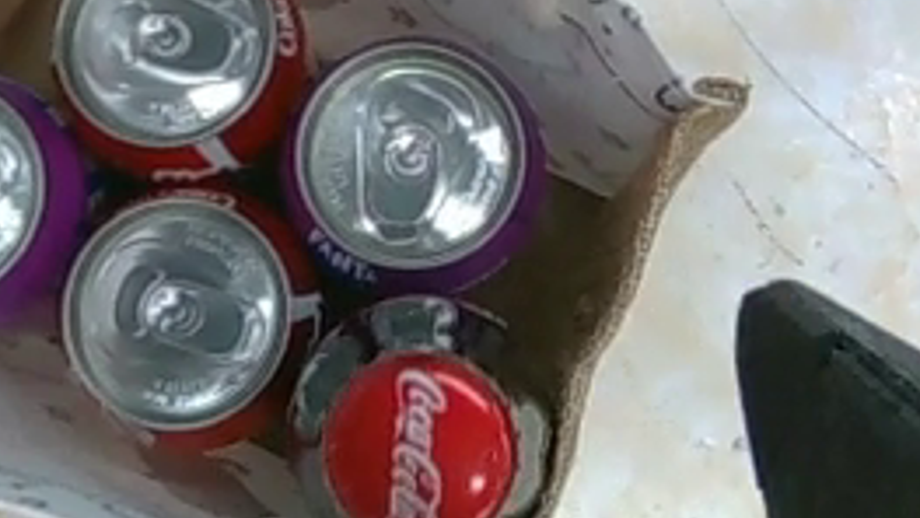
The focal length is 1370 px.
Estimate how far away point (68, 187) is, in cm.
33.6
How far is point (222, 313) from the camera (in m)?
0.320
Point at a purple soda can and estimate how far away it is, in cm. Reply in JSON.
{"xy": [411, 159], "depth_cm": 32.2}
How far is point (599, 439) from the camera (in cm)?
42.0
